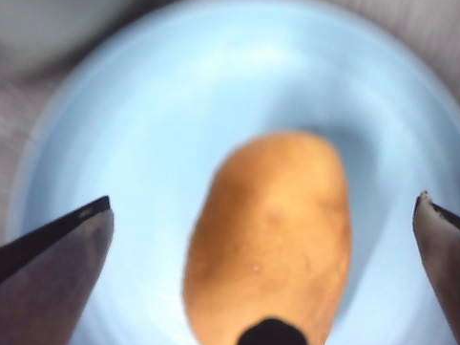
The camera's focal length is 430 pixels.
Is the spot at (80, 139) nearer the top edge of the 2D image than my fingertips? Yes.
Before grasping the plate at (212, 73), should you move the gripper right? No.
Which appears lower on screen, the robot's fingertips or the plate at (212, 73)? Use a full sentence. The robot's fingertips are lower in the shot.
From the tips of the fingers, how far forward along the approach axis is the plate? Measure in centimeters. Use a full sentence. Ignoring sideways offset, the plate is ahead of the fingertips along the approach axis by 8.9 centimetres.
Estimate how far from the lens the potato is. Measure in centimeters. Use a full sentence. The distance from the camera to the potato is 13.9 centimetres.
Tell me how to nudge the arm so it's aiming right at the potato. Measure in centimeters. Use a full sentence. The lateral and vertical move bringing the gripper in line with the potato is 0.1 centimetres to the right and 1.7 centimetres down.
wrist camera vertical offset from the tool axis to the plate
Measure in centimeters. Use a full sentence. In the wrist view, the vertical jog that puts the tool tip in line with the plate is 2.0 centimetres up.
